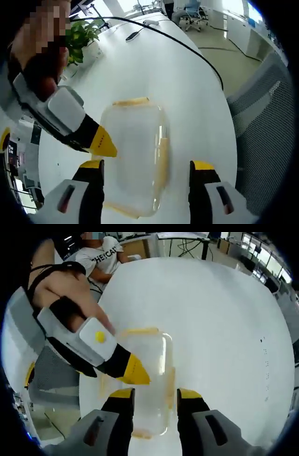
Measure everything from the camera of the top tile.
* **d(the spot at pixel (x=153, y=69), the spot at pixel (x=111, y=122)) (millimetres):** 194
* **closer to viewer the spot at pixel (x=153, y=69) vs the spot at pixel (x=155, y=113):** spot at pixel (x=155, y=113)
* **distance the spot at pixel (x=140, y=48) to the spot at pixel (x=93, y=147) (millimetres):** 428
* **estimated depth of the spot at pixel (x=213, y=127) (millimetres):** 167
* **range to the spot at pixel (x=140, y=48) (millimetres):** 360
* **nearer item, the spot at pixel (x=225, y=86) vs the spot at pixel (x=111, y=122):** spot at pixel (x=111, y=122)
* **the spot at pixel (x=93, y=147) distance to camera (millimetres):** 74
* **dist the spot at pixel (x=155, y=113) to the spot at pixel (x=213, y=127) (millimetres):** 126
